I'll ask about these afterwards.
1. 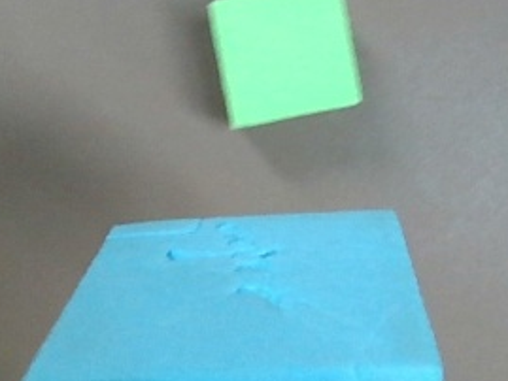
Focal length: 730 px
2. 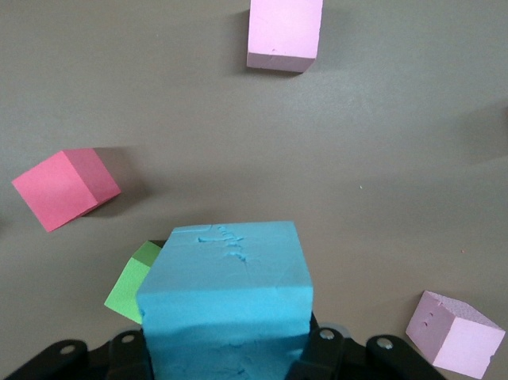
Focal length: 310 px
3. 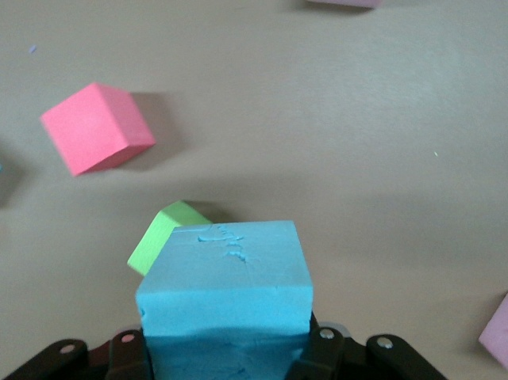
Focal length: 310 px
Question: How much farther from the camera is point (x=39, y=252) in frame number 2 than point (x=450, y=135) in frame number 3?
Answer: 7.8 cm.

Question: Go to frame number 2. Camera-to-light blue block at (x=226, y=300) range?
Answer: About 10.4 cm.

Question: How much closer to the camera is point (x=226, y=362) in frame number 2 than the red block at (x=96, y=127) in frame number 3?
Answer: 14.9 cm.

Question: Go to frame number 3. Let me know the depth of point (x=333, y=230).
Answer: About 31.2 cm.

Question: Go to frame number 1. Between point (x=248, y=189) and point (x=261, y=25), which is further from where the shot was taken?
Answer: Point (x=248, y=189).

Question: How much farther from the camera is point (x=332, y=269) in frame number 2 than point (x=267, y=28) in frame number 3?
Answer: 8.6 cm.

